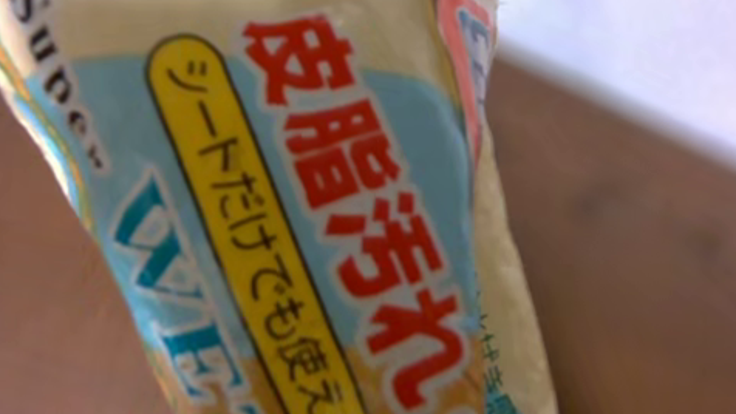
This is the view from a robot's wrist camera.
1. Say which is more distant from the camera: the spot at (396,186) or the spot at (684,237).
The spot at (684,237).
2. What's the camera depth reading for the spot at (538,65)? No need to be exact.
0.32 m.
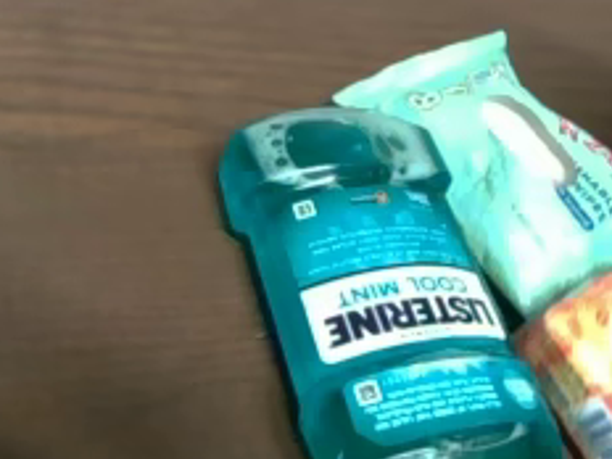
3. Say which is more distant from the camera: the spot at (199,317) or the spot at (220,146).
The spot at (220,146).
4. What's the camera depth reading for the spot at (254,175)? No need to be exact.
0.27 m.
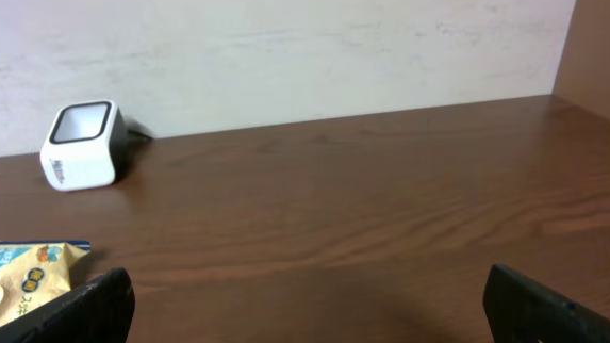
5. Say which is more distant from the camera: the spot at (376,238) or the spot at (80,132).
The spot at (80,132).
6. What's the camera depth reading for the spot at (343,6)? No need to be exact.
0.52 m.
